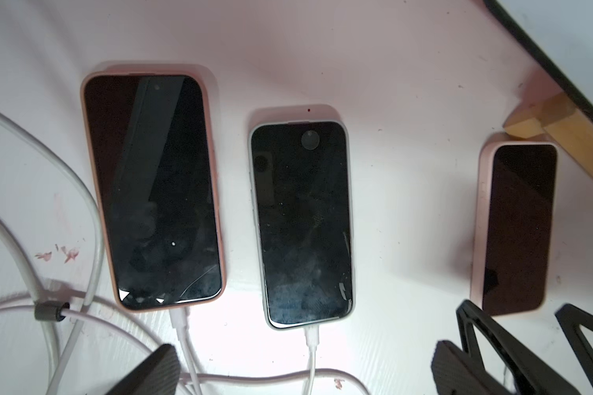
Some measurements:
Relative to the gripper, the wooden stand @ (554,118) is on the right.
Only counting the approach direction, the wooden stand @ (554,118) is forward of the fingertip plane by 13.2 cm.
In the camera picture, the vertical way to aim at the wooden stand @ (554,118) is up.
